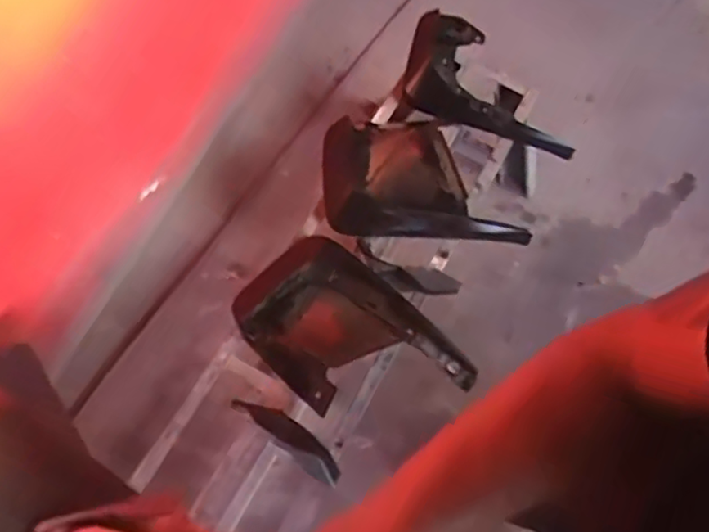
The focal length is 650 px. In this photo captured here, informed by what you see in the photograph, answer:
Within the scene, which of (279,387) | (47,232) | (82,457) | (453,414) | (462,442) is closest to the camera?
(462,442)

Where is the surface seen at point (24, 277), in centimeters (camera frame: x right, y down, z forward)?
(-63.8, 2.2, 129.0)

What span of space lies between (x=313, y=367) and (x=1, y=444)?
0.616m

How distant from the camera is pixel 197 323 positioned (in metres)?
1.442

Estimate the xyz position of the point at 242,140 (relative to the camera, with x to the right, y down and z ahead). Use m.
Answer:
(-0.248, -0.280, 1.445)

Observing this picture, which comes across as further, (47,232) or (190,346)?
(190,346)

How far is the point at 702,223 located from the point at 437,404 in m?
0.789

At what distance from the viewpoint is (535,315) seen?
1.412 m

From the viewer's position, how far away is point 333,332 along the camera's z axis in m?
1.030

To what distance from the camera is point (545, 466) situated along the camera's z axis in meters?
0.409

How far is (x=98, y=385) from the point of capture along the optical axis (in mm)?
1374

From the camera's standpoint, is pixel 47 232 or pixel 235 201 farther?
pixel 235 201

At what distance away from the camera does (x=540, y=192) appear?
152.3 cm

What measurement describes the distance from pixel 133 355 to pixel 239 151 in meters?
0.493

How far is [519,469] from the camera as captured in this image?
0.410 m

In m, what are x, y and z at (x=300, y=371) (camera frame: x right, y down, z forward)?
(-0.085, 0.166, 1.041)

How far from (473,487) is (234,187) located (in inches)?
45.22

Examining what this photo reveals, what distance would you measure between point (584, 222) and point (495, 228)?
45.1 cm

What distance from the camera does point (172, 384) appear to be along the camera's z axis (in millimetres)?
1425

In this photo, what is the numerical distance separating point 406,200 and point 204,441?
2.087 ft

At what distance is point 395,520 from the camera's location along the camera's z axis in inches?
15.97

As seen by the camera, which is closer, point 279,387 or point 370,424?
point 279,387

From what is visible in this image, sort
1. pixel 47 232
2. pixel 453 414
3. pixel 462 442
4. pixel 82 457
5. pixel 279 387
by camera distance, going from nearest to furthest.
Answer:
1. pixel 462 442
2. pixel 82 457
3. pixel 279 387
4. pixel 47 232
5. pixel 453 414
